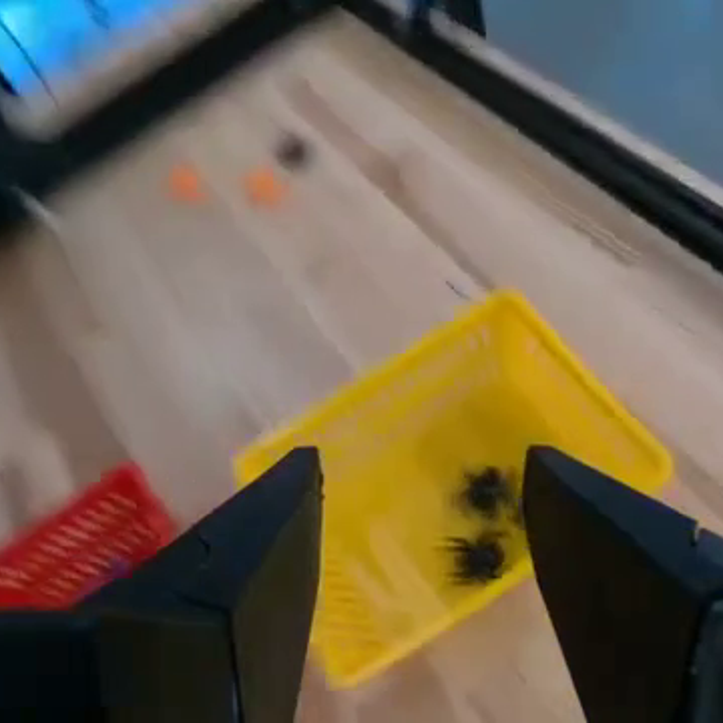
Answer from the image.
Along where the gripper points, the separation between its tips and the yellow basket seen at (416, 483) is 18.6 cm.
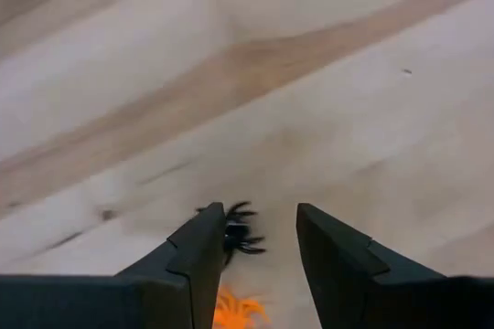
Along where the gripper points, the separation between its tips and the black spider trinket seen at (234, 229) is 0.9 cm.
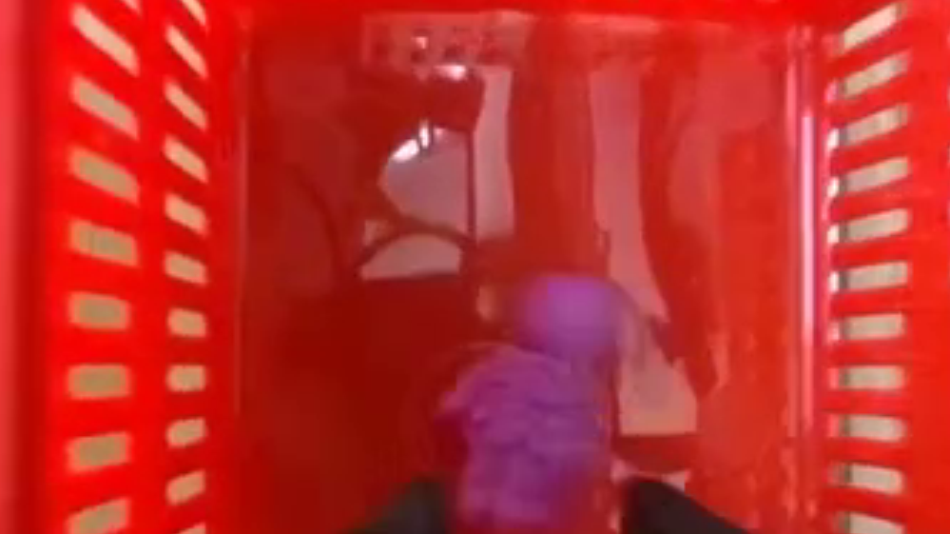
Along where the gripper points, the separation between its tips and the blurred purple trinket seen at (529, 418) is 2.7 cm.
